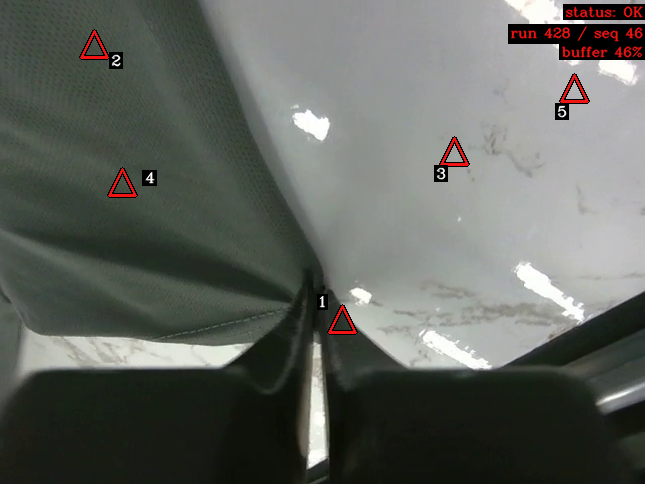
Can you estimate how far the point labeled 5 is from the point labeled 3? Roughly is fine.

31 mm.

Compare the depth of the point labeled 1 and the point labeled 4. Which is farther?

The point labeled 4.

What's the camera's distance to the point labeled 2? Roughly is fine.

112 mm.

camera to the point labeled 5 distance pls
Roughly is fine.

94 mm.

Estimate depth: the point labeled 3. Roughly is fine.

109 mm.

